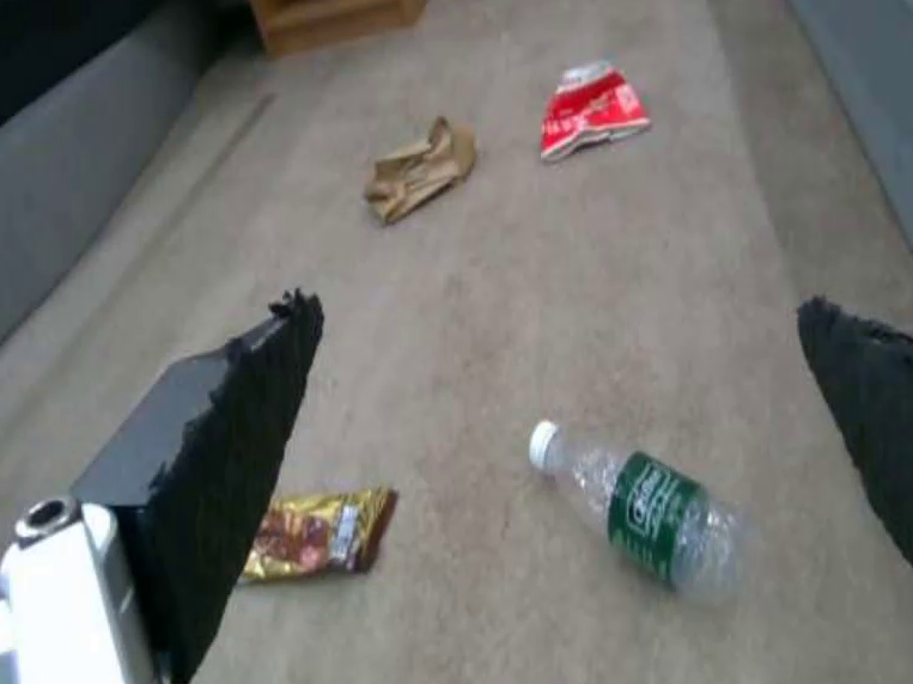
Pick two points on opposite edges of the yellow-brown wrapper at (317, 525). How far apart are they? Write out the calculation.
Physical size ≈ 6.9 cm
Opposite edges: (315, 496), (322, 573)
Size in the image = √((322 − 315)² + (573 − 496)²) = 77 px
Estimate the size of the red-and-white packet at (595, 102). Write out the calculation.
Physical size ≈ 14.3 cm
Opposite edges: (544, 121), (633, 90)
Size in the image = √((633 − 544)² + (121 − 90)²) = 94 px
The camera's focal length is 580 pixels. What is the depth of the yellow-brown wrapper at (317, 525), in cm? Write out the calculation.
Distance = focal length × physical size ÷ size in the image = 580 × 6.9 ÷ 77 = 52.0 cm
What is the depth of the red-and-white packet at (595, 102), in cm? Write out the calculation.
Distance = focal length × physical size ÷ size in the image = 580 × 14.3 ÷ 94 = 88.2 cm
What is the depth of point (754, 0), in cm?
107.3
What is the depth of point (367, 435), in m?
0.609
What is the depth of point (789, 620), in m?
0.412
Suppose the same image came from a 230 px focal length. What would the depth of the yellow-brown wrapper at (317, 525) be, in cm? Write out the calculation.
Distance = focal length × physical size ÷ size in the image = 230 × 6.9 ÷ 77 = 20.6 cm
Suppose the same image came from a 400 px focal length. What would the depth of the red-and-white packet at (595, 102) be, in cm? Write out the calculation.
Distance = focal length × physical size ÷ size in the image = 400 × 14.3 ÷ 94 = 60.9 cm
